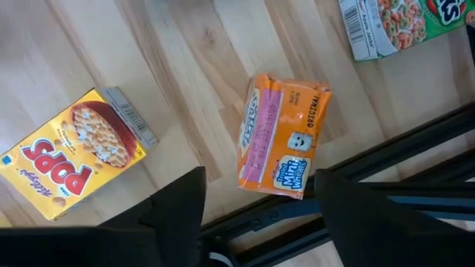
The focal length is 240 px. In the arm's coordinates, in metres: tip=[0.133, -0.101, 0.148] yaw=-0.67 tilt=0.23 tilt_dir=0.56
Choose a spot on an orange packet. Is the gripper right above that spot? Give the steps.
Orange packet: at (283, 137)
Going straight down, the gripper lands at: (253, 161)
Gap right in the image: about 0.016 m
Gap up in the image: about 0.014 m
Image right, in the arm's axes = (cos(yaw), sin(yaw)) = (cos(-0.67), sin(-0.67)) = (0.784, -0.621)
Image up, in the arm's axes = (-sin(yaw), cos(yaw)) = (0.621, 0.784)
Move = gap right * image right + gap up * image up = 0.016 * (0.784, -0.621) + 0.014 * (0.621, 0.784) = (0.021, 0.001) m
Target = tip + move = (0.133, -0.101) + (0.021, 0.001) = (0.154, -0.100) m
Length of the move = sqrt(0.021^2 + 0.001^2) = 0.021 m
Lined up (within 0.02 m)? 0.021 >= 0.02, so no
